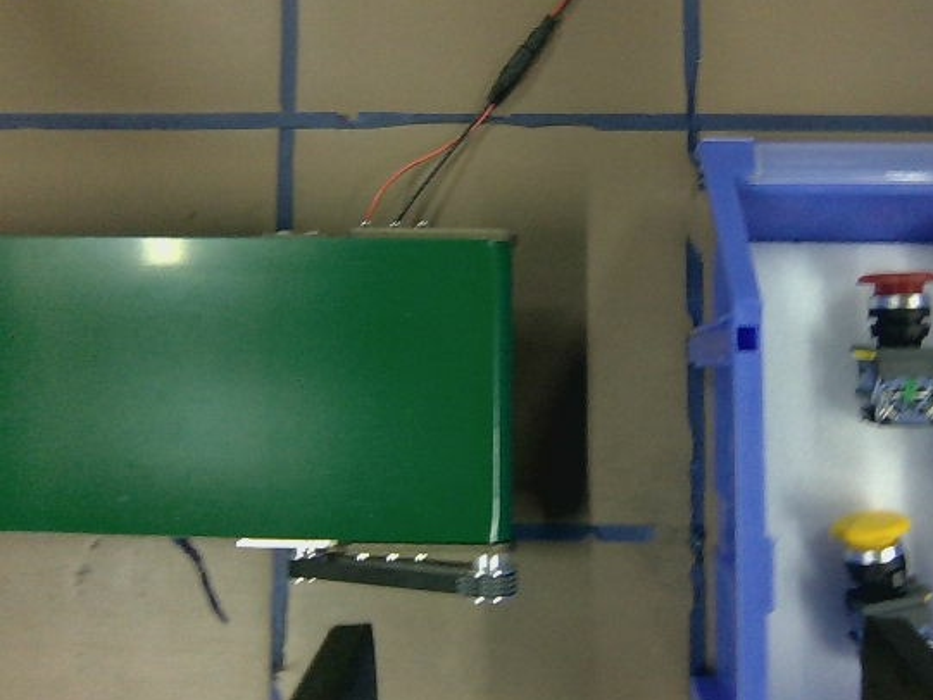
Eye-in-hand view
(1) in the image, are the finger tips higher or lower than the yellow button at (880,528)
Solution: In the image, the finger tips appear lower than the yellow button at (880,528).
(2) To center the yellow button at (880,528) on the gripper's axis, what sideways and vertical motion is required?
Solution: The gripper should go 0.148 m right and 0.056 m down.
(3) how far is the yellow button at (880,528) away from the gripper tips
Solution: That's about 0.282 m.
